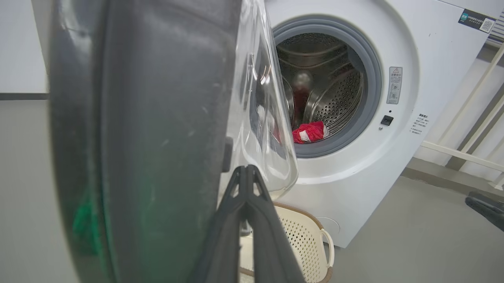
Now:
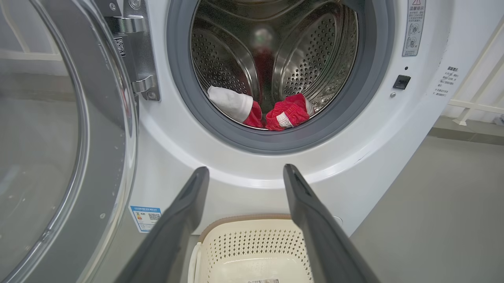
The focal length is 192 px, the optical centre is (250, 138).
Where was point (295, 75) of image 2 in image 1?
[324, 110]
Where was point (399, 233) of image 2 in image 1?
[396, 262]
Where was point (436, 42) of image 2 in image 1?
[410, 97]
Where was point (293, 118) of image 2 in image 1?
[311, 135]
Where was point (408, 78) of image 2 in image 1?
[392, 118]
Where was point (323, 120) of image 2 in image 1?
[331, 139]
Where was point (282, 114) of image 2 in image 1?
[304, 131]
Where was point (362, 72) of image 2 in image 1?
[360, 110]
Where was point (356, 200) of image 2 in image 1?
[352, 209]
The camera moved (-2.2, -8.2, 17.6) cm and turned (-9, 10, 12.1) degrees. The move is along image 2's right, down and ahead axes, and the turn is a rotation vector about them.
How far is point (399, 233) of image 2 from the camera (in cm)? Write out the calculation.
In image 1: (396, 262)
Lens distortion: too large to triangulate
Estimated depth ≈ 56.8 cm
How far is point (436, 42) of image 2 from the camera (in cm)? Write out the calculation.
In image 1: (410, 97)
Lens distortion: too large to triangulate
Estimated depth ≈ 25.5 cm
